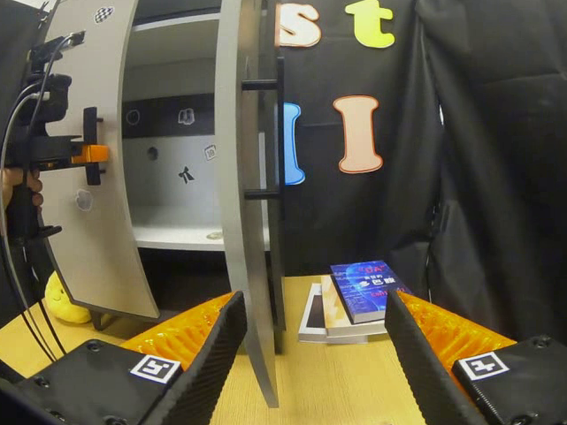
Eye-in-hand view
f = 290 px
which one is more distant the point at (157, 149) or the point at (398, 208)
A: the point at (157, 149) B: the point at (398, 208)
=> B
how about the point at (95, 178), is it farther than 510 mm from the camera
A: No B: Yes
=> A
I want to know how far the point at (310, 15) is from the camera.
A: 637 mm B: 411 mm C: 265 mm
=> B
Tell me the distance between the camera and the point at (374, 244).
A: 142 mm B: 278 mm C: 544 mm
=> C
Estimate the distance from the camera to the point at (103, 108).
A: 118 mm B: 56 mm C: 26 mm D: 250 mm
=> D
